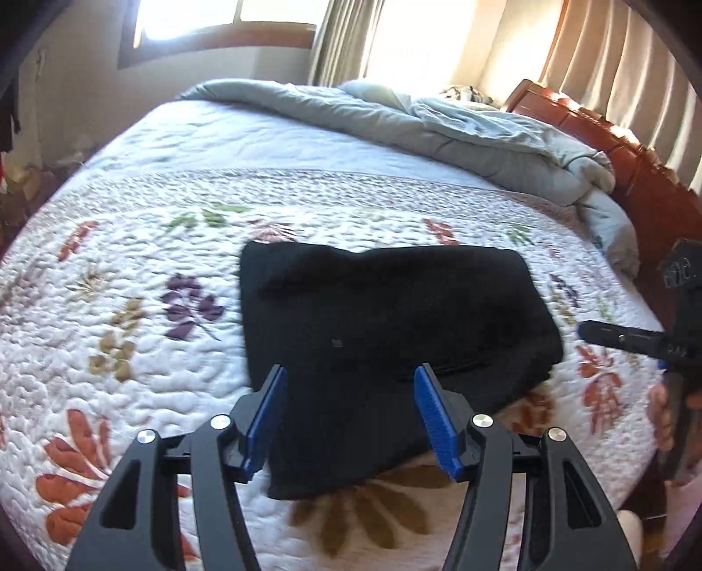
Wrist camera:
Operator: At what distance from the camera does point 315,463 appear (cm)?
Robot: ~13.3 centimeters
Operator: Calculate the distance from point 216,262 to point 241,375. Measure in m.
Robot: ~0.140 meters
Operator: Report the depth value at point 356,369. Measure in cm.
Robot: ~18.5 centimeters
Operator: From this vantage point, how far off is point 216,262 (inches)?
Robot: ~10.7 inches
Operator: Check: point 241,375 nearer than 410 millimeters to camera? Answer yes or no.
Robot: Yes
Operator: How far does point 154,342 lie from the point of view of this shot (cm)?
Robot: ~18.7 centimeters
